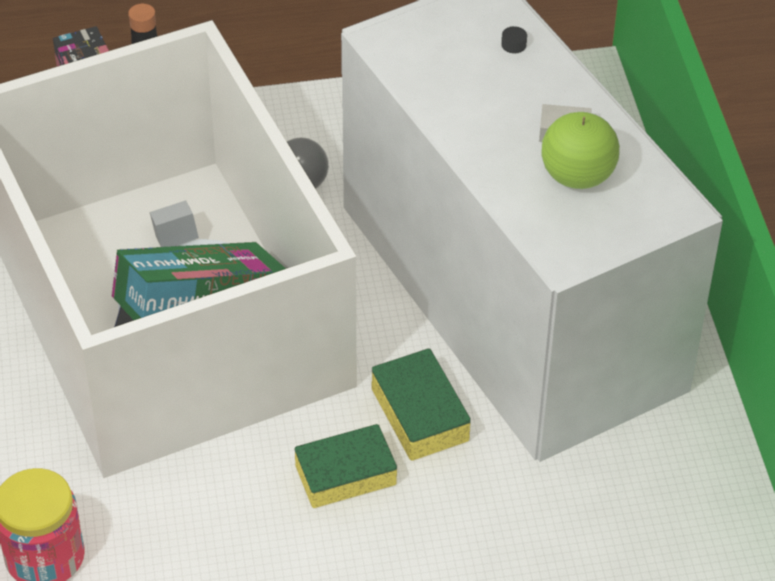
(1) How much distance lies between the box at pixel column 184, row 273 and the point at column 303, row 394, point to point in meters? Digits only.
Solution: 0.19
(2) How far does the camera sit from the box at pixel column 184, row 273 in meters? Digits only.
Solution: 2.31
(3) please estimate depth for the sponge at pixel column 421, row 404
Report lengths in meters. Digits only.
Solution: 2.31
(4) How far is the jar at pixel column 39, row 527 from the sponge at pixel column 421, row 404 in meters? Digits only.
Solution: 0.44
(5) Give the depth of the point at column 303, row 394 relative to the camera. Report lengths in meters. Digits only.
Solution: 2.34
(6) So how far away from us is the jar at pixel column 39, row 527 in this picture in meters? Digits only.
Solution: 2.12
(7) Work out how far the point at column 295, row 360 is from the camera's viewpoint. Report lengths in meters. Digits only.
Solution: 2.29
